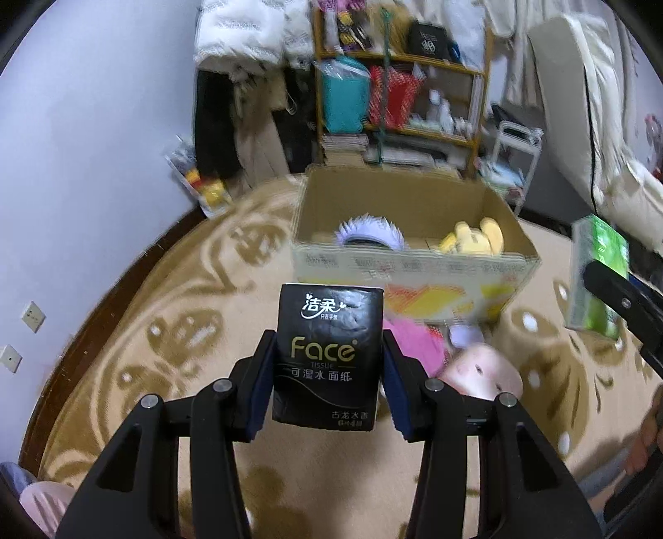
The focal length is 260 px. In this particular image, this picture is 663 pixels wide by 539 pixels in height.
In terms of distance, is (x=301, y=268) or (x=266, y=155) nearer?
(x=301, y=268)

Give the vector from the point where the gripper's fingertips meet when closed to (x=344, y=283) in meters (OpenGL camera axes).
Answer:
(0.015, 0.023, -0.093)

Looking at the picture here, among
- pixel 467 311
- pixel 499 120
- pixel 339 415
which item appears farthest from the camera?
pixel 499 120

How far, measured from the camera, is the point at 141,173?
800 millimetres

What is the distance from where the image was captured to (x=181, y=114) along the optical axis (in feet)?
2.811

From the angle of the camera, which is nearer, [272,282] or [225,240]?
[272,282]

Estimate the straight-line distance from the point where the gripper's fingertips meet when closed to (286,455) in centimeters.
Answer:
14.4

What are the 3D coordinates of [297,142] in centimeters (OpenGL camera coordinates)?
(-14.5, 60.0, -108.5)

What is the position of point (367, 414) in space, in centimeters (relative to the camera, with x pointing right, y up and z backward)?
(1.6, -5.9, -9.2)

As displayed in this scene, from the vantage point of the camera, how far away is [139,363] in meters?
0.239

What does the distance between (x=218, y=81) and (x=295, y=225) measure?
92.0cm

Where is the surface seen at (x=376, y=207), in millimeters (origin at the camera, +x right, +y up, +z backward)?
(64, 83, -327)

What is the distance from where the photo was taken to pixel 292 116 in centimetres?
102.1

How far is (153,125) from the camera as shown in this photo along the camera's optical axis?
0.755 metres

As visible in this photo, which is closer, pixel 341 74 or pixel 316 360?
pixel 316 360

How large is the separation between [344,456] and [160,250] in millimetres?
1192

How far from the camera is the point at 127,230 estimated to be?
2.690 feet

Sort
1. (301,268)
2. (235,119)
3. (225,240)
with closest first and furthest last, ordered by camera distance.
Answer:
1. (301,268)
2. (225,240)
3. (235,119)

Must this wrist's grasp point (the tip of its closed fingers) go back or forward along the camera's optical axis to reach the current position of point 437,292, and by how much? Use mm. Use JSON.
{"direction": "forward", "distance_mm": 99}

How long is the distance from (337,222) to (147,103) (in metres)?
1.026

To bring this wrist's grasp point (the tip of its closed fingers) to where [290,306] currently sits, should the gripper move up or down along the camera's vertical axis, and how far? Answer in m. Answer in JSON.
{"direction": "up", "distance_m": 0.020}

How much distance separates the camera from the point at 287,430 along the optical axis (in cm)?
19.9

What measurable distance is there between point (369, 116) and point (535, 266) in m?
0.963

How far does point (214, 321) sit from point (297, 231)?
0.164m

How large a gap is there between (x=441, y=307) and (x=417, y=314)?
27 millimetres

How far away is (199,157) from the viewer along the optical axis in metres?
0.870

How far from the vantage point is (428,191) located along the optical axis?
0.303m
